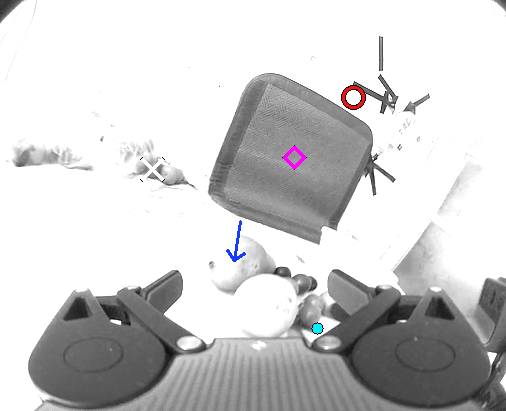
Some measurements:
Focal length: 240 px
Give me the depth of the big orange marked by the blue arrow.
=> About 22.8 cm
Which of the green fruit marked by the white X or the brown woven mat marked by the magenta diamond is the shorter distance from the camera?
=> The green fruit
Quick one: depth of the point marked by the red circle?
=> About 50.7 cm
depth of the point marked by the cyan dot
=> About 26.5 cm
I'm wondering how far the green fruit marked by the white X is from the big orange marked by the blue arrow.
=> About 27.6 cm
